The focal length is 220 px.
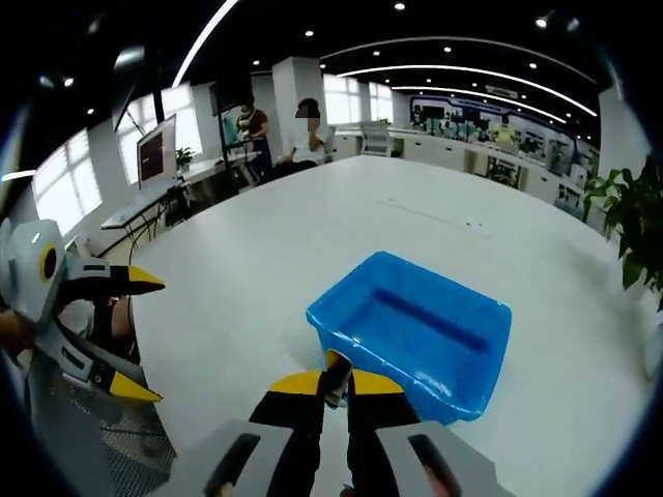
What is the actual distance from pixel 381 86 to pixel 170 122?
6439mm

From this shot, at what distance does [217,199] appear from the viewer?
219.5 centimetres

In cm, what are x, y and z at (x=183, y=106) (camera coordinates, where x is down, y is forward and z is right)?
(-279.0, 241.5, -266.6)

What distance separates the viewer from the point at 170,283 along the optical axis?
1.044ft

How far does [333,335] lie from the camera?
17.1 centimetres

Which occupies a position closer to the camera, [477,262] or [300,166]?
[477,262]

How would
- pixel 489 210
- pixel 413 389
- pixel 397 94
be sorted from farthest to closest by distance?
1. pixel 397 94
2. pixel 489 210
3. pixel 413 389

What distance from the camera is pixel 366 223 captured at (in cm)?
42.5

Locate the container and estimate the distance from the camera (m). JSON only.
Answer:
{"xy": [414, 331], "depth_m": 0.213}

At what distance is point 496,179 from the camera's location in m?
3.315

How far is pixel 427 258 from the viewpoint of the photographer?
1.050ft

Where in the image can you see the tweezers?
[334, 364]

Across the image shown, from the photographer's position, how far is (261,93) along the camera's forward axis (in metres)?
3.204

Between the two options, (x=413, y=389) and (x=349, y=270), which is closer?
(x=413, y=389)

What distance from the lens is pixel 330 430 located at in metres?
0.144

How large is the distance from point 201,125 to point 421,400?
4.523m

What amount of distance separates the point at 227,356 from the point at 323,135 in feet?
7.445

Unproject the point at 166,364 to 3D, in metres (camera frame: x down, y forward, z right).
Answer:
(0.124, 0.188, -0.206)

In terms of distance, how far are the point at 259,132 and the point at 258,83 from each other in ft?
8.114
